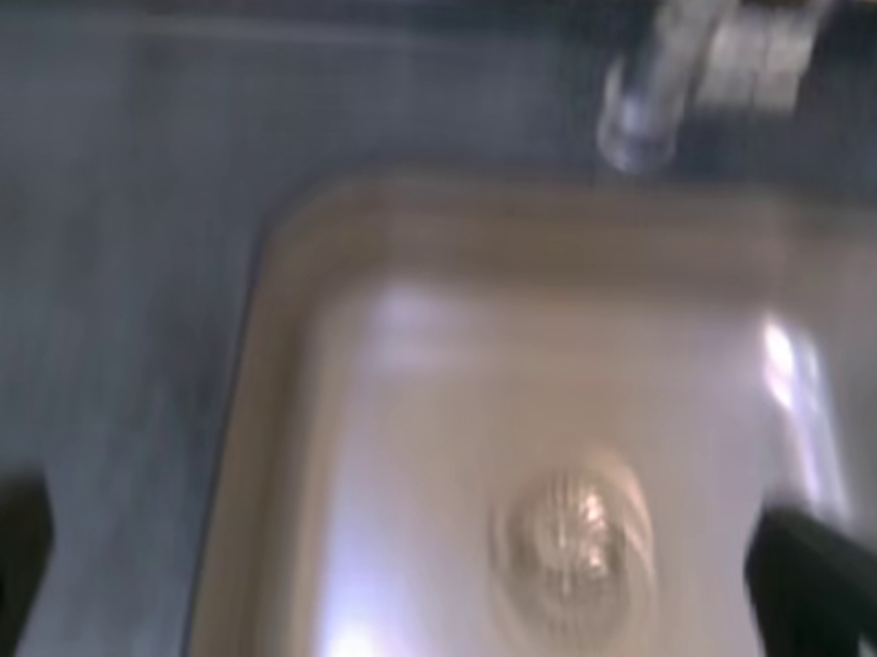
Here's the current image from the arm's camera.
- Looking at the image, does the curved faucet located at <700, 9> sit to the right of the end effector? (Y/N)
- Y
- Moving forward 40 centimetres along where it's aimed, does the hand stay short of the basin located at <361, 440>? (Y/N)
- N
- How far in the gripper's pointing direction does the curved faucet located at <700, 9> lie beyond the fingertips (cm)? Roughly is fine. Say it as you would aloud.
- thirty centimetres
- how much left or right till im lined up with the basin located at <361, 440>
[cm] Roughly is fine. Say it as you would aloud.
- two centimetres left
